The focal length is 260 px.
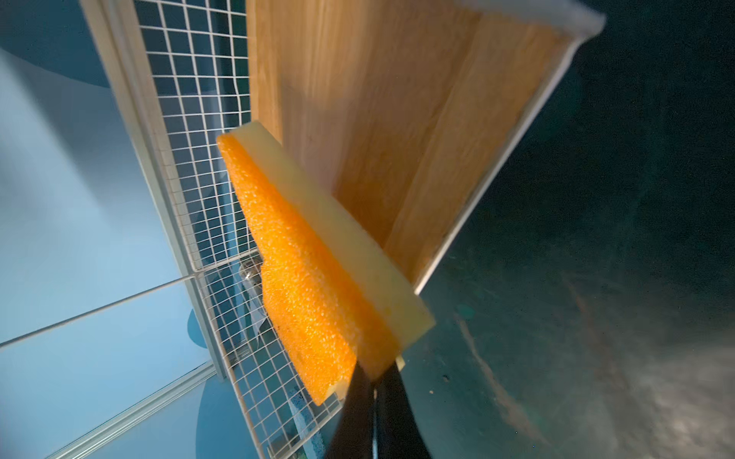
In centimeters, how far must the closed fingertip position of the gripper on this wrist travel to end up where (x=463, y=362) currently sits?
6.5

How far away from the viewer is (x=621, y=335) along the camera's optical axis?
0.258 feet

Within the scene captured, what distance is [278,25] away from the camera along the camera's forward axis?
152 millimetres

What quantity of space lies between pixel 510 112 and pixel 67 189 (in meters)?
0.433

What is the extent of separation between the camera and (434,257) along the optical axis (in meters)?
0.117

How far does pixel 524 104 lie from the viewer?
73 millimetres

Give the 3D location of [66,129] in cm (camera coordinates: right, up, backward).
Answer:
(-30.1, 7.4, -25.4)

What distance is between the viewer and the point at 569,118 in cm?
7.4

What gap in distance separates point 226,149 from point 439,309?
126mm

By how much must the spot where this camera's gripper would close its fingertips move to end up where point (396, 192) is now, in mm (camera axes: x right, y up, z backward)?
(13, 58, -24)

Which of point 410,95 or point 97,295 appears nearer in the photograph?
point 410,95

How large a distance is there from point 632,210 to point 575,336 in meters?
0.045

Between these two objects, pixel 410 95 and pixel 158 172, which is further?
pixel 158 172

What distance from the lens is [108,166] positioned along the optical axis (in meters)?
0.296

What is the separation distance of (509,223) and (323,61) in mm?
112

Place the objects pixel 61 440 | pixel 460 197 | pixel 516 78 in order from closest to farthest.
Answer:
pixel 516 78
pixel 460 197
pixel 61 440

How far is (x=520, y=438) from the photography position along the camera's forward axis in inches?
4.65

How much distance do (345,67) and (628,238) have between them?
0.390 ft

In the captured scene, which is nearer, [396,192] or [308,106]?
[396,192]

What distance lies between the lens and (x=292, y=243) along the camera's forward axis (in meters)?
0.096

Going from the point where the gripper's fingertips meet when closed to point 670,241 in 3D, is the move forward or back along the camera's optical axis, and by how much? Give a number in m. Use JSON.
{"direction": "back", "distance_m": 0.029}

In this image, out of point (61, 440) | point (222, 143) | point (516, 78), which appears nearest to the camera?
point (516, 78)

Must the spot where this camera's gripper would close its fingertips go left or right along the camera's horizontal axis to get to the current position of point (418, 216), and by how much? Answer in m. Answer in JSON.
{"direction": "right", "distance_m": 0.022}

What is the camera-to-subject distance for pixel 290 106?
0.169 m

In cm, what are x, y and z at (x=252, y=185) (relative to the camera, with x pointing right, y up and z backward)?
(-4.8, 0.9, -10.7)

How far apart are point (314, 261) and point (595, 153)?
89 mm

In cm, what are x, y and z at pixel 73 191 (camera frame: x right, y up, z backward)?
(-33.5, 1.9, -29.0)
